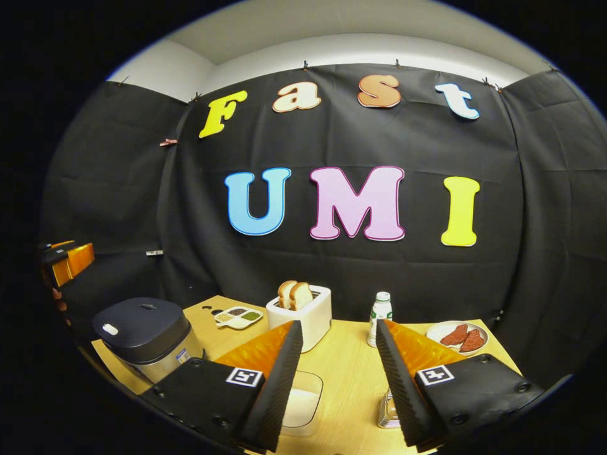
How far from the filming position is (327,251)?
31.82 inches

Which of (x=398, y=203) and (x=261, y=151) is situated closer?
(x=398, y=203)

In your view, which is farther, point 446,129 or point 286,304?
point 446,129

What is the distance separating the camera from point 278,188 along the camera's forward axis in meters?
0.865

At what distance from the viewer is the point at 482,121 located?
55.9cm

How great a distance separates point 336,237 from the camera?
0.796 metres

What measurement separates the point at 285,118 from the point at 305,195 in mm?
467

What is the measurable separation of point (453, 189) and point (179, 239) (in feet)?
4.598

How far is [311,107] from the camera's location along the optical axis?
2.689 feet

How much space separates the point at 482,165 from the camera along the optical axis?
58.8cm

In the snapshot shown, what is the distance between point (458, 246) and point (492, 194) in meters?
0.322

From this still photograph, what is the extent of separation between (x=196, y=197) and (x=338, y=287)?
2.888 feet

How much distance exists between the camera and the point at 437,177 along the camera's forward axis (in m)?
0.665

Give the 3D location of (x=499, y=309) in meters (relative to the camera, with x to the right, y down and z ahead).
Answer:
(0.930, 0.465, 0.544)

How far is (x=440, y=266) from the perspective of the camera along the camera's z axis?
2.180 ft

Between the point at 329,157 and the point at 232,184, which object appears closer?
the point at 329,157

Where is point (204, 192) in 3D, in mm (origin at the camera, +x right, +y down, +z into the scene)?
(-526, -207, 961)

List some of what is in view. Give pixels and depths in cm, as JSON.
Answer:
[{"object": "wooden table", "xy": [346, 373], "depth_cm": 38.5}]
